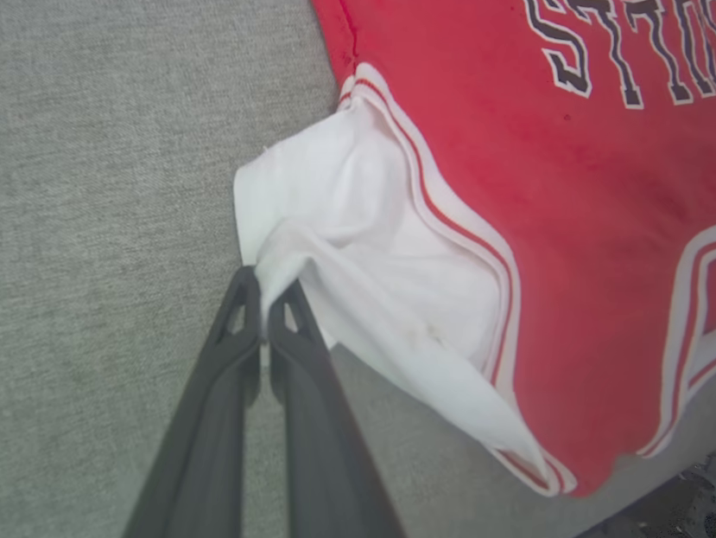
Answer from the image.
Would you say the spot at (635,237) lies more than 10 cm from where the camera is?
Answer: yep
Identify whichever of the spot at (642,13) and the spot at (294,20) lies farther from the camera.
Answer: spot at (642,13)
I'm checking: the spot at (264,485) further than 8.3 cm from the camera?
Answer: yep
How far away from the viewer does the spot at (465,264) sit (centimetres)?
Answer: 15.9
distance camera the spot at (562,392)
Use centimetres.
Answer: 17.0
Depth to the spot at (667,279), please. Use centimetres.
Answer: 19.5
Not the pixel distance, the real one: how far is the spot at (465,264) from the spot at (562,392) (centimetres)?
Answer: 6.1
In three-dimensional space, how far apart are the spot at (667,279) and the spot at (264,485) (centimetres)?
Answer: 18.0
